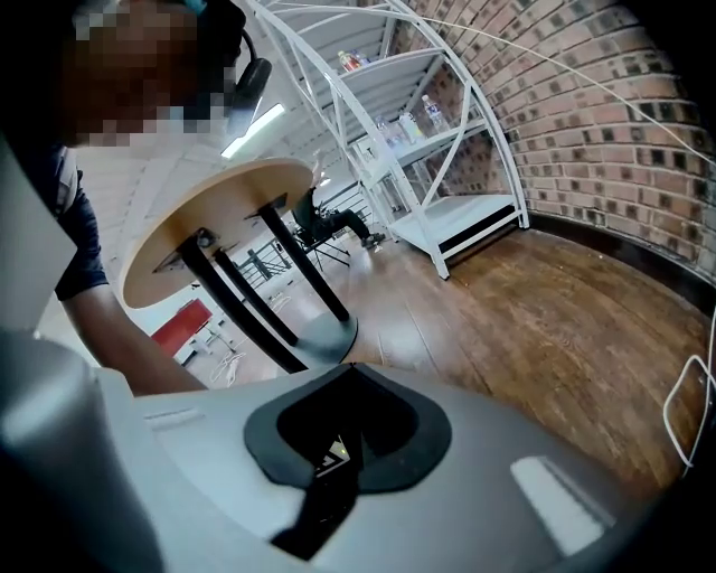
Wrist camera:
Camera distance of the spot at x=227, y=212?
38.3 cm
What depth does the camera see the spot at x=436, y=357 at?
47.4 cm
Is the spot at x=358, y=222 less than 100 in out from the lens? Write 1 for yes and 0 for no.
1
